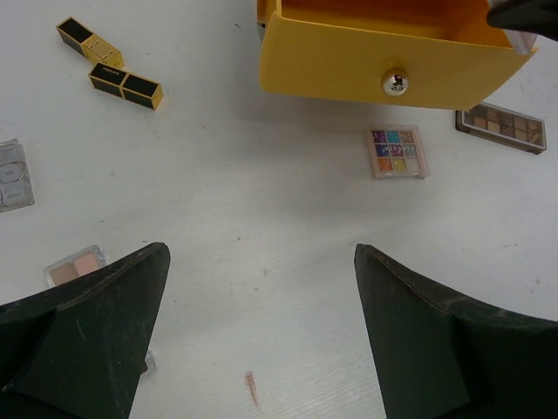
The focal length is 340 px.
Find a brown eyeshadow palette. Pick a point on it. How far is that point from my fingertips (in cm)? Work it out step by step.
Where the fingertips would meet: pixel (260, 251), depth ≈ 14.9 cm
Brown eyeshadow palette: pixel (486, 121), depth ≈ 46.6 cm
Ahead = object depth − fingertip depth = 46.6 − 14.9 = 31.7 cm
Right of the fingertips ≈ 30.1 cm
Down from the fingertips ≈ -14.2 cm
Total distance = √(ahead² + right² + down²) = √(31.7² + 30.1² + (-14.2)²) = 46.0 cm
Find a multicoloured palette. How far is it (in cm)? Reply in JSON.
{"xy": [396, 147], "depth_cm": 42.9}
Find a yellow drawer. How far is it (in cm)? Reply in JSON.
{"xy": [326, 48], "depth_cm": 26.3}
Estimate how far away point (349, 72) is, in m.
0.287
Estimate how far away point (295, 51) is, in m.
0.266
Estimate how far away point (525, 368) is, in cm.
5.2
